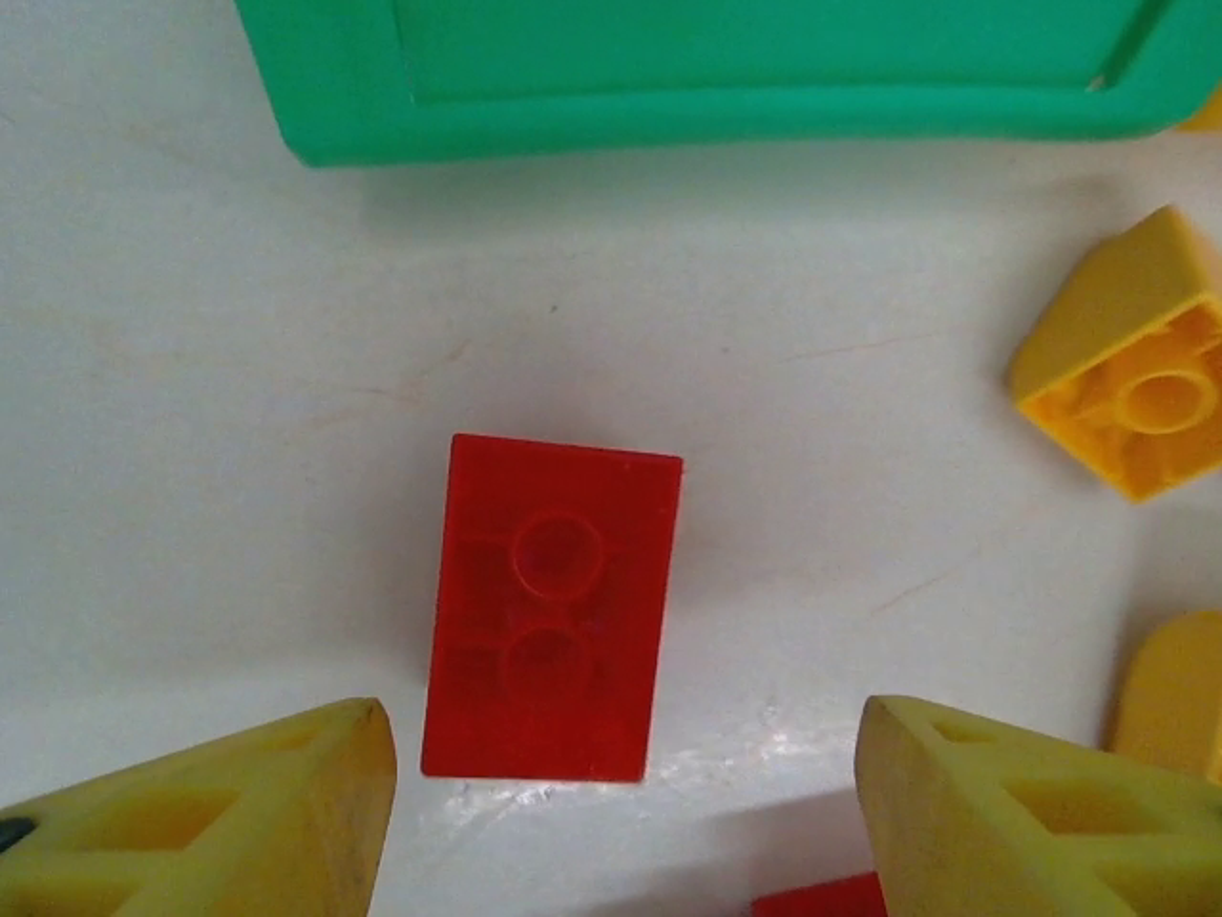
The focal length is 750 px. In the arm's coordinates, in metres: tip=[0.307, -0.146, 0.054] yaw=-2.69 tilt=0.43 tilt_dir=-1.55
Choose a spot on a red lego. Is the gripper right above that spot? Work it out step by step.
Red lego: pixel (558, 539)
Spot straight below the gripper: (606, 698)
Gap right in the picture ≈ -0.007 m
Gap up in the picture ≈ 0.023 m
Picture right, in the arm's axes = (cos(yaw), sin(yaw)) = (cos(-2.69), sin(-2.69)) = (-0.900, -0.436)
Picture up, in the arm's axes = (-sin(yaw), cos(yaw)) = (0.436, -0.900)
Move = gap right * picture right + gap up * picture up = -0.007 * (-0.900, -0.436) + 0.023 * (0.436, -0.900) = (0.016, -0.018) m
Target = tip + move = (0.307, -0.146) + (0.016, -0.018) = (0.323, -0.164) m
Length of the move = sqrt(0.016^2 + (-0.018)^2) = 0.024 m
Lined up (within 0.02 m)? 0.024 >= 0.02, so no
